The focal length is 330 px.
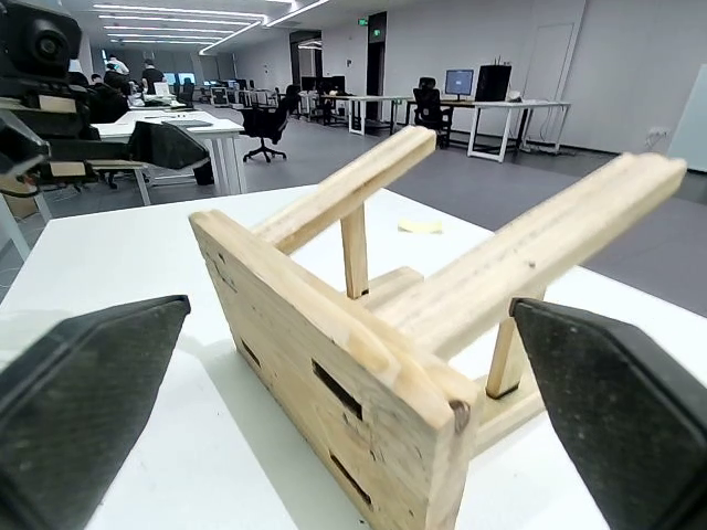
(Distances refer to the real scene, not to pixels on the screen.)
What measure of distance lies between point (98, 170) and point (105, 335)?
0.216m

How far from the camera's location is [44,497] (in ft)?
0.164

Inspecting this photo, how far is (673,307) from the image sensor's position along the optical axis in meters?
0.378

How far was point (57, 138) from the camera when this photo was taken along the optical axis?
204 millimetres

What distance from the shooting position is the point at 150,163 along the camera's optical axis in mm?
234

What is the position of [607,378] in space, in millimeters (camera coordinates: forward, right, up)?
(63, 48, -18)

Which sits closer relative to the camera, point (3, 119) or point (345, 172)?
point (3, 119)

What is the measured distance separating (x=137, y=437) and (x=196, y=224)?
0.175m

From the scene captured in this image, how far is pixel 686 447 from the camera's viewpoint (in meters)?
0.048

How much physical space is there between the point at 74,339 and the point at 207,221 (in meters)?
0.181

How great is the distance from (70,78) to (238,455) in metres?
0.265

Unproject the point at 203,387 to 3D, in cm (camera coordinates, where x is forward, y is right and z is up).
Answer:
(27.2, -11.9, -8.3)

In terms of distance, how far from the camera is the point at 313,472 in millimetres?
213

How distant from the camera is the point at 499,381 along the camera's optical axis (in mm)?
235

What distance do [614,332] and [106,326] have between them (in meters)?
0.098

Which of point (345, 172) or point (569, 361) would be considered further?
point (345, 172)

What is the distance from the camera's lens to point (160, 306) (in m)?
0.085

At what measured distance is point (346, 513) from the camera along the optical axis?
7.58 inches

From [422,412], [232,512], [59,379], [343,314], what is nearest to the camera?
[59,379]

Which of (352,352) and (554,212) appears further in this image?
(554,212)

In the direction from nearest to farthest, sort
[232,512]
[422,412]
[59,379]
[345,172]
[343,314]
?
[59,379] < [422,412] < [343,314] < [232,512] < [345,172]

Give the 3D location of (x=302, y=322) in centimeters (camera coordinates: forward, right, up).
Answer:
(14.7, -2.2, -1.7)

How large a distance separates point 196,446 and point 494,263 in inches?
8.73
